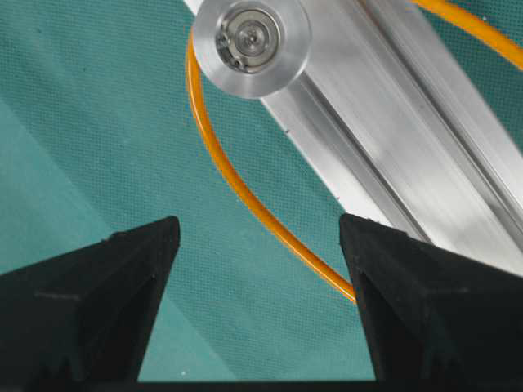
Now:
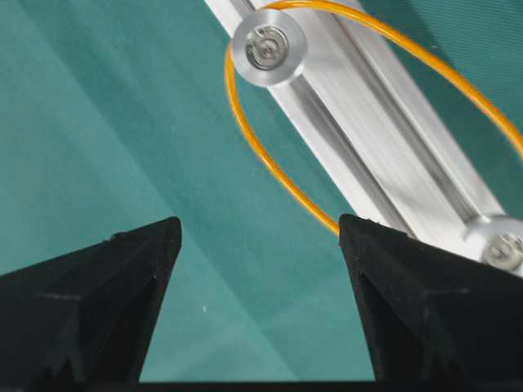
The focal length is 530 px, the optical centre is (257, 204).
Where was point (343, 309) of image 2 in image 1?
[362, 371]
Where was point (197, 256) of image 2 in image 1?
[167, 307]
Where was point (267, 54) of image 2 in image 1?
[250, 46]
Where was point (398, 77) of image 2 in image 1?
[443, 70]
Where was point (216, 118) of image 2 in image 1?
[184, 127]
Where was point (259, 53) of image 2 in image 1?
[237, 47]
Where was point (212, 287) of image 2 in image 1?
[190, 345]
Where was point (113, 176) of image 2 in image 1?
[50, 207]
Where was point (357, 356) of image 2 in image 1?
out of view
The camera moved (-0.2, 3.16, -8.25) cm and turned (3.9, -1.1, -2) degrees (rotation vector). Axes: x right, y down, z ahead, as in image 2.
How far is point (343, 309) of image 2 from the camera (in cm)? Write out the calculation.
Same point in image 1: (362, 371)
Lens distortion: small
With the camera's turn undone = (362, 371) rotated by (-3.9, 1.1, 2) degrees = (369, 416)
Shift in y = 416 - 309 = 107 px
Pixels from centre = 416 - 204 = 212 px
Depth = (focal length * move down - pixels from centre * move ahead) / shift = (530 * 3.16 - 212 * (-8.25)) / 107 = (1674.8 - (-1749)) / 107 = 3423.8 / 107 = 32.0 cm
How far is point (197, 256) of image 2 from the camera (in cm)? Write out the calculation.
Same point in image 1: (167, 307)
Lens distortion: small
With the camera's turn undone = (167, 307) rotated by (-3.9, 1.1, 2) degrees = (172, 342)
Shift in y = 342 - 256 = 86 px
Pixels from centre = 342 - 204 = 138 px
Depth = (focal length * move down - pixels from centre * move ahead) / shift = (530 * 3.16 - 138 * (-8.25)) / 86 = (1674.8 - (-1138.5)) / 86 = 2813.3 / 86 = 32.7 cm
